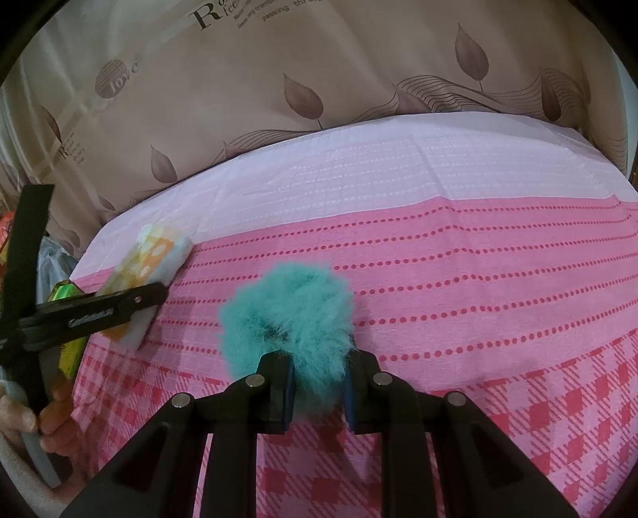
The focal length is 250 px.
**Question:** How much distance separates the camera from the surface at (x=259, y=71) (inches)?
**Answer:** About 9.9 in from the camera.

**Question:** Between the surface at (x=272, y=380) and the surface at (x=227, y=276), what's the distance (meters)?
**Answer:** That's roughly 0.126 m.

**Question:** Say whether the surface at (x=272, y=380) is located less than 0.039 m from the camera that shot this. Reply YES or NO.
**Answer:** NO

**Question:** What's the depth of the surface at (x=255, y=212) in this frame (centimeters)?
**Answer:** 23.4 cm.

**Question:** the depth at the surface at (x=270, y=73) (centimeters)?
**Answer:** I'd say 25.3 cm.

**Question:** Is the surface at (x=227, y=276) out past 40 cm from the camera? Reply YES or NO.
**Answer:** NO

